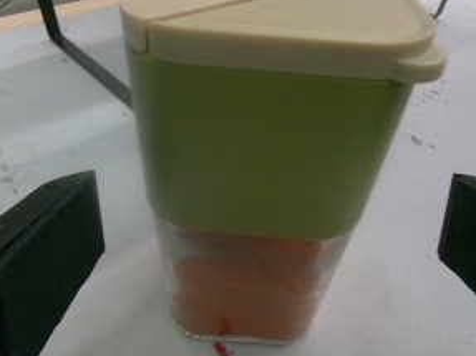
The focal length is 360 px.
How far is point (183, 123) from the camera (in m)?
0.07
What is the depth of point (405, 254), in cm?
17.7
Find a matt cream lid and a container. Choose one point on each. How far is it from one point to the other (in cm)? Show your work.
Matt cream lid: at (319, 17), depth ≈ 6.5 cm
Container: at (282, 52), depth ≈ 5.9 cm
Difference in the image plane ≈ 1.1 cm
Depth difference = 6.5 − 5.9 = 0.6 cm
Distance = √(difference in the image plane² + depth difference²) = √(1.1² + 0.6²) = 1.3 cm
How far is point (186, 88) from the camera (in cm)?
6.6
